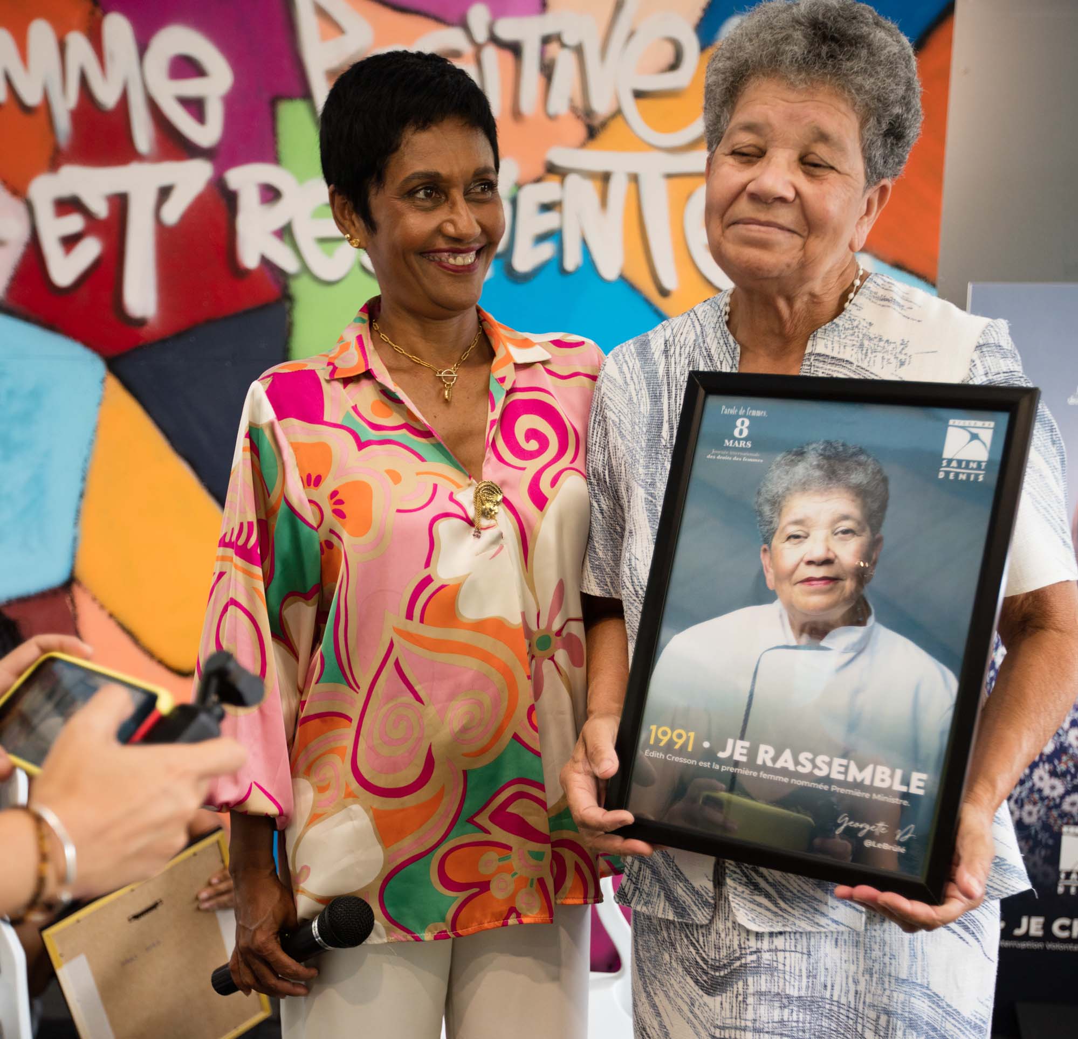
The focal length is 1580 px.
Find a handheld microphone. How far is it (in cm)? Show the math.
Pixel: (316, 935)
Endpoints: (214, 985), (372, 909)
Apparent size = √((372 - 214)² + (985 - 909)²) = 175 px
True size ≈ 14.7 cm
Depth = focal length · true size / apparent size = 1580 · 14.7 / 175 = 132.7 cm
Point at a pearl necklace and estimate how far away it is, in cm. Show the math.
Pixel: (844, 305)
Endpoints: (719, 311), (867, 277)
Apparent size = √((867 - 719)² + (311 - 277)²) = 152 px
True size ≈ 12.8 cm
Depth = focal length · true size / apparent size = 1580 · 12.8 / 152 = 133.1 cm
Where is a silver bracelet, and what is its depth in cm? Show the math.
Pixel: (67, 850)
Endpoints: (46, 805), (70, 900)
Apparent size = √((70 - 46)² + (900 - 805)²) = 98 px
True size ≈ 6.2 cm
Depth = focal length · true size / apparent size = 1580 · 6.2 / 98 = 100.0 cm
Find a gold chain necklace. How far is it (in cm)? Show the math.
Pixel: (439, 372)
Endpoints: (371, 326), (457, 367)
Apparent size = √((457 - 371)² + (367 - 326)²) = 95 px
True size ≈ 9.1 cm
Depth = focal length · true size / apparent size = 1580 · 9.1 / 95 = 151.3 cm
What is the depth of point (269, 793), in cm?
137.1
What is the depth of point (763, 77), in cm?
123.3
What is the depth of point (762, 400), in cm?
121.5
